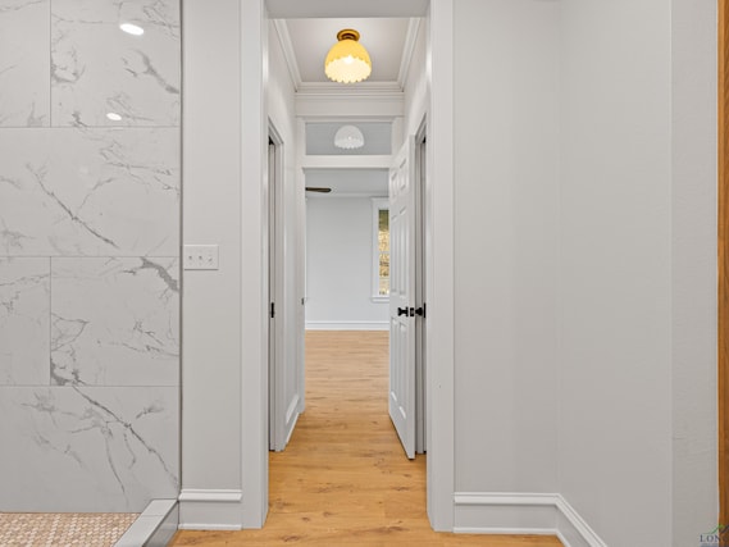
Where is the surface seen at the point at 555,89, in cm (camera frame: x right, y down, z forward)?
(78, -76, 210)

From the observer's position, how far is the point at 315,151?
16.7 feet

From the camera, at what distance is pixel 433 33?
6.83 ft

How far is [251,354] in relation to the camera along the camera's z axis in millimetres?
2080

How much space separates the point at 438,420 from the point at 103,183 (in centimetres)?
171

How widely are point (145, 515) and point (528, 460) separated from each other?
1.56 metres

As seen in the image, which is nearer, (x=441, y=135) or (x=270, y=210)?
(x=441, y=135)

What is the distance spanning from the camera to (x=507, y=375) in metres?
2.09

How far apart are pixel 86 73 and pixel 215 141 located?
0.60 m

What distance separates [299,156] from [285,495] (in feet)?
7.75

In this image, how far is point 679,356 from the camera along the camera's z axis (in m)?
1.35

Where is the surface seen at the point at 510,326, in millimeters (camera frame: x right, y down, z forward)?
(598, 215, 2087)

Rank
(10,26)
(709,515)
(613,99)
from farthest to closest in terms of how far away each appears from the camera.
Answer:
(10,26) → (613,99) → (709,515)

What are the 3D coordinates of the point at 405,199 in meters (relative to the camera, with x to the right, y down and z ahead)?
(0.25, -0.46, 3.14)

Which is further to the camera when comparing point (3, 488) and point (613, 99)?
point (3, 488)

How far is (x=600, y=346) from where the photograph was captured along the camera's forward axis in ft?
5.74

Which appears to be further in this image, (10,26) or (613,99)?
(10,26)

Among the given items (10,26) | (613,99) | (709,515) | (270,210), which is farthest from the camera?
(270,210)

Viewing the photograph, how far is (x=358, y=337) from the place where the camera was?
313 inches

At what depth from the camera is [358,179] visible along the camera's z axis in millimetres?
7836

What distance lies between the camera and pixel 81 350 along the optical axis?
2074 mm

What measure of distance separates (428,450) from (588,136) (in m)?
1.41

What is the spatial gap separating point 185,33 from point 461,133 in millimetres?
1232
